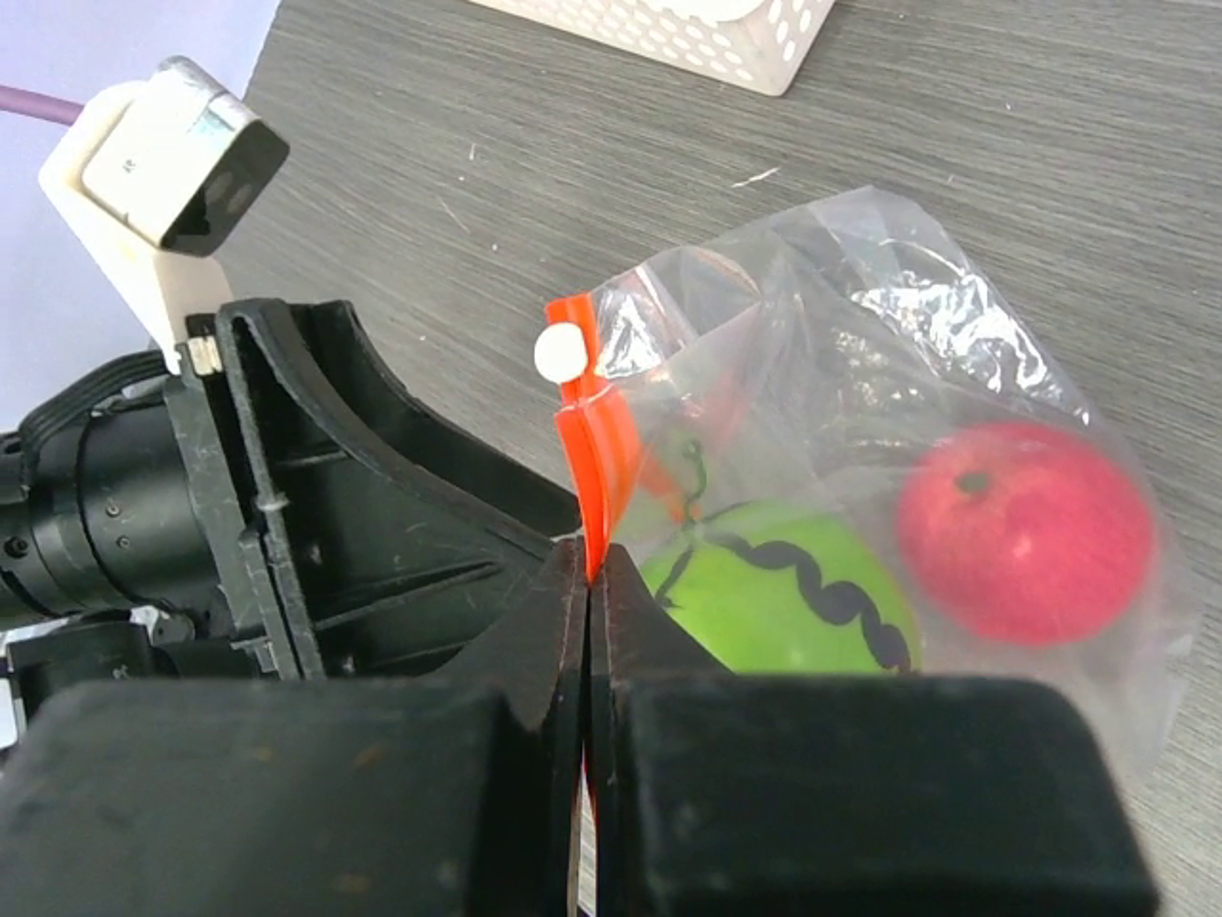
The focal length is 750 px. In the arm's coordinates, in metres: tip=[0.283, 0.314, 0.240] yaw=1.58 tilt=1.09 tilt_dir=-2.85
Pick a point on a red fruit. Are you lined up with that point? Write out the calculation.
Red fruit: at (1024, 526)
Going straight down, the gripper lands at: (823, 568)
Gap right in the image ≈ 0.082 m
Gap up in the image ≈ 0.015 m
Image right, in the arm's axes = (cos(yaw), sin(yaw)) = (cos(1.58), sin(1.58)) = (-0.009, 1.000)
Image up, in the arm's axes = (-sin(yaw), cos(yaw)) = (-1.000, -0.009)
Move = gap right × image right + gap up × image up = 0.082 × (-0.009, 1.000) + 0.015 × (-1.000, -0.009) = (-0.016, 0.082) m
New position = tip + move = (0.283, 0.314) + (-0.016, 0.082) = (0.267, 0.396) m
Distance to move = √((-0.016)² + 0.082²) = 0.084 m
Lined up (within 0.02 m)? 0.084 ≥ 0.02, so no
